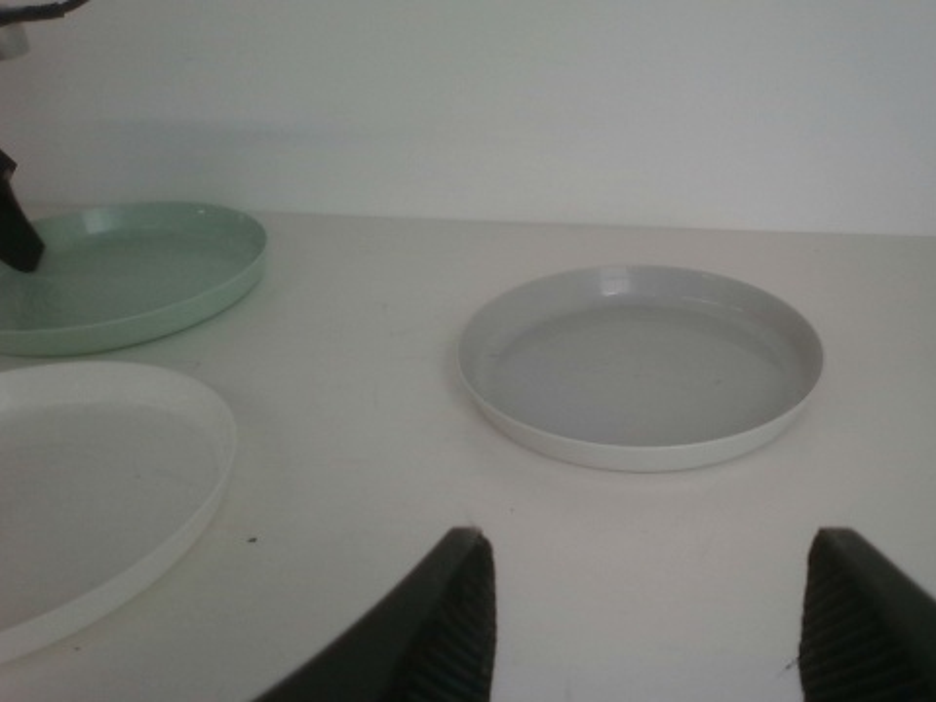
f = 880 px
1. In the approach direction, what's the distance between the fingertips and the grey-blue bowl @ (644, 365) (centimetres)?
roughly 33.9 cm
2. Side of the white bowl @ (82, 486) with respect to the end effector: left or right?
left
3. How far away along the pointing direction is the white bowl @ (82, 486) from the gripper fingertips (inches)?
roughly 9.3 in
